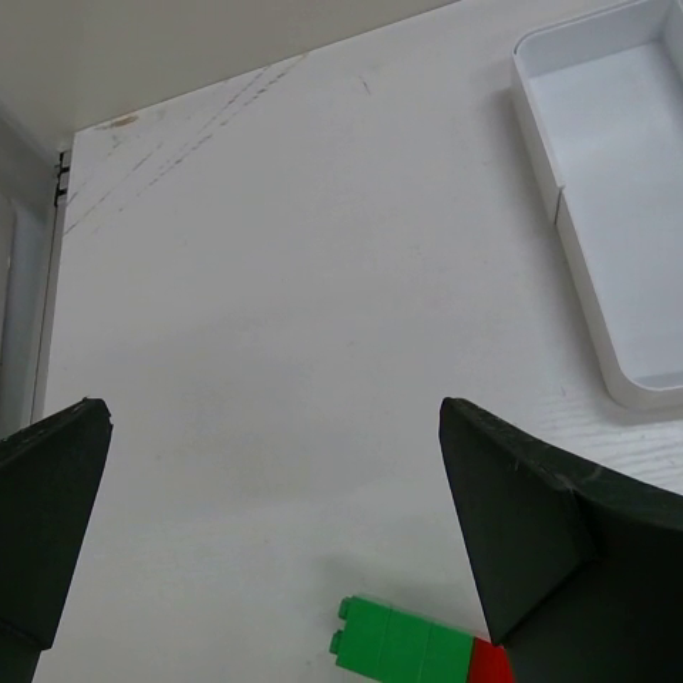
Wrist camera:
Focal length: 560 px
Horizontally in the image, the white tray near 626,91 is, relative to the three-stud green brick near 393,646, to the right.
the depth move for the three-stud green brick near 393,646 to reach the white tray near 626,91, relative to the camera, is farther
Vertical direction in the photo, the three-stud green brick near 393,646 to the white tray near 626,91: up.
